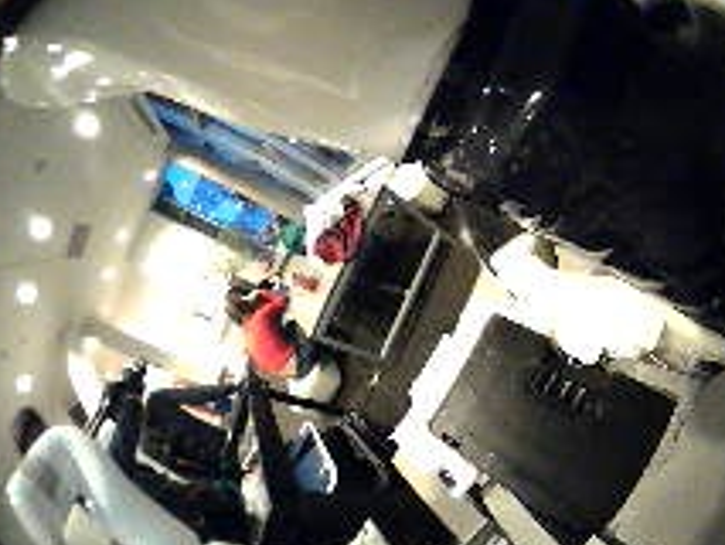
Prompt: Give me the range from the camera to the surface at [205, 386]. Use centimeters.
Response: 123.2 cm.

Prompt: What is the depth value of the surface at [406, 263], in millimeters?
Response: 2009 mm.

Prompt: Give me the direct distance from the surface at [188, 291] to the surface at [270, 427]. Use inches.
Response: 211.6 in.

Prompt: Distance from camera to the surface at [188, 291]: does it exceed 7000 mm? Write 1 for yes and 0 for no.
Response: 0

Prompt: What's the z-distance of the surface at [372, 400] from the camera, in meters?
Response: 1.590 m.

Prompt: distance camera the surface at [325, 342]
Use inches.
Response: 51.8 in.

